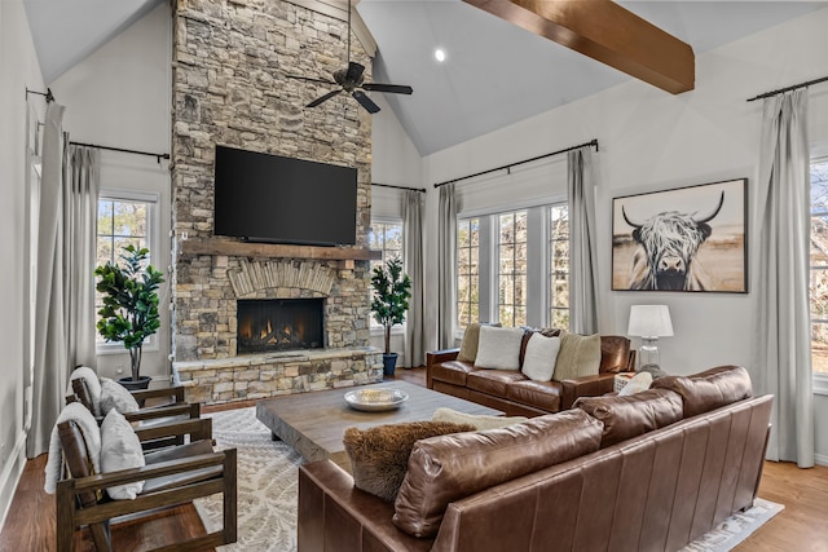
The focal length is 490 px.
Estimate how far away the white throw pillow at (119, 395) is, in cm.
308.2
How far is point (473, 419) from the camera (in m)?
1.98
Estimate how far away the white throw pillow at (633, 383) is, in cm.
277.3
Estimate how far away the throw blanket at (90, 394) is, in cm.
298.8
